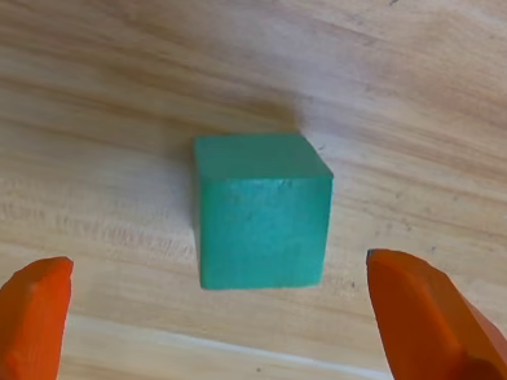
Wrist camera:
Width across the green cube, please. In cm, please. ~4.1 cm
i need the depth for the green cube
In cm, please. ~15.6 cm
